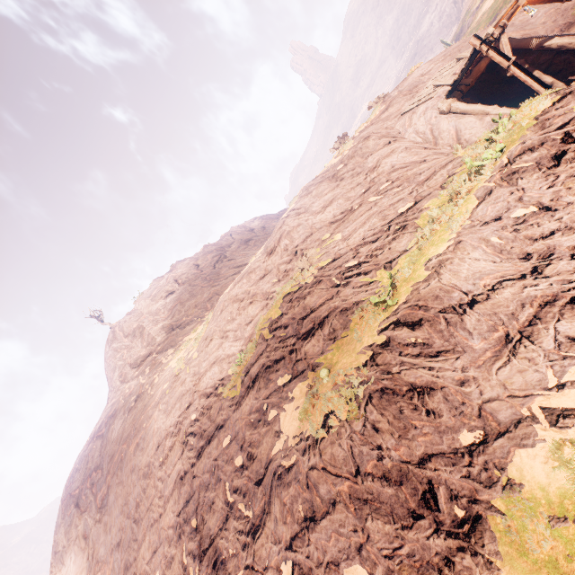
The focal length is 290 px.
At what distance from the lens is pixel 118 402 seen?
81.7ft

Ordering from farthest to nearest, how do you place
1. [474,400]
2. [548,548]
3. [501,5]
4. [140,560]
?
[501,5] → [140,560] → [474,400] → [548,548]

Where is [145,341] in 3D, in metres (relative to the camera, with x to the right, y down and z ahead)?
(-14.97, 5.75, 30.41)

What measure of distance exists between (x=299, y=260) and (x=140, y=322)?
27.2m

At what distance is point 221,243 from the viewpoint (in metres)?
42.7

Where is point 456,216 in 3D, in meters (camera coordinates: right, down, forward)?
(3.84, -1.62, 6.52)

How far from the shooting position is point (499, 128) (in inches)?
287

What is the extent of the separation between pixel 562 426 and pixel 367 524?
3084 millimetres

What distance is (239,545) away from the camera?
667cm

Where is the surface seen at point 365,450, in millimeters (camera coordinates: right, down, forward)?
(1307, 2743, 4836)

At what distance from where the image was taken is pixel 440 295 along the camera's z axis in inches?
215

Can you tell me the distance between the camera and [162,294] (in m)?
34.2

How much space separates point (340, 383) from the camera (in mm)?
5742

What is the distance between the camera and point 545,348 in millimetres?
4188

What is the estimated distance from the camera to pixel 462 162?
890 centimetres

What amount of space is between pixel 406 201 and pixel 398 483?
26.9ft

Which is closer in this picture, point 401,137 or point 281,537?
point 281,537

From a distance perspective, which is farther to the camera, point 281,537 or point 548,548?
point 281,537

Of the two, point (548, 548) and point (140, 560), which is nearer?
point (548, 548)

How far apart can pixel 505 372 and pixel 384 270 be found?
423 centimetres

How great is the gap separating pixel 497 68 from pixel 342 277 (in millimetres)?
14242

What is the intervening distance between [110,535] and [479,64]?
29797 millimetres

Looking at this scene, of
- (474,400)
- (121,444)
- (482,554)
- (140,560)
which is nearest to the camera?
(482,554)
